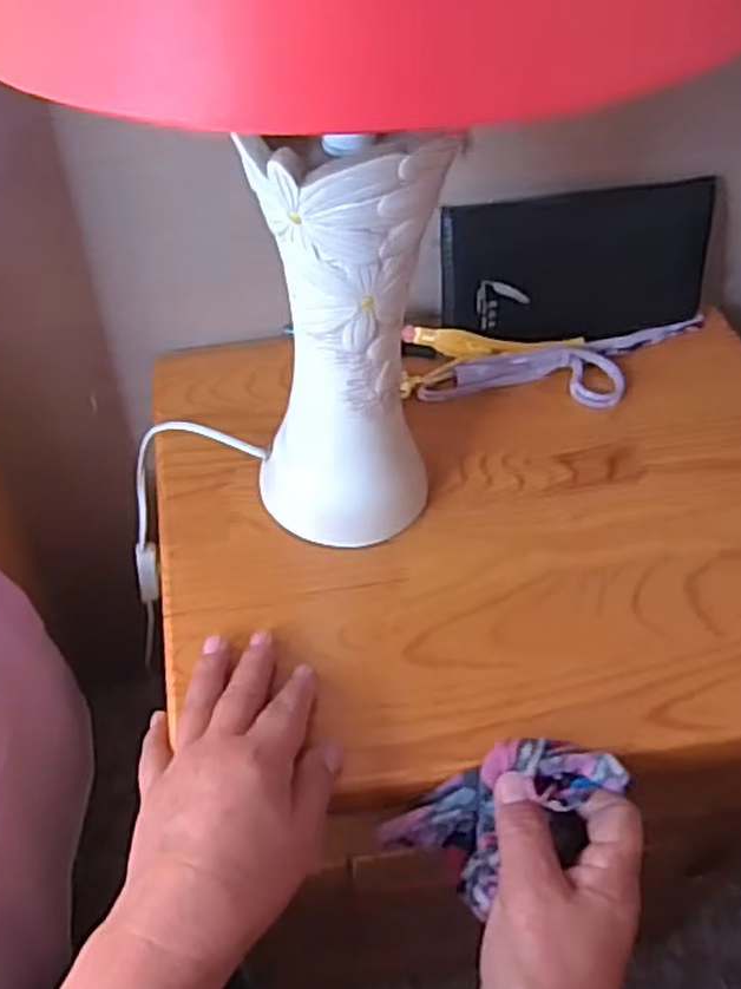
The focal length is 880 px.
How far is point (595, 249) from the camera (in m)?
0.587
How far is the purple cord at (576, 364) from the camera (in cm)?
58.8
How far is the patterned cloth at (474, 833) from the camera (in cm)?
41.4
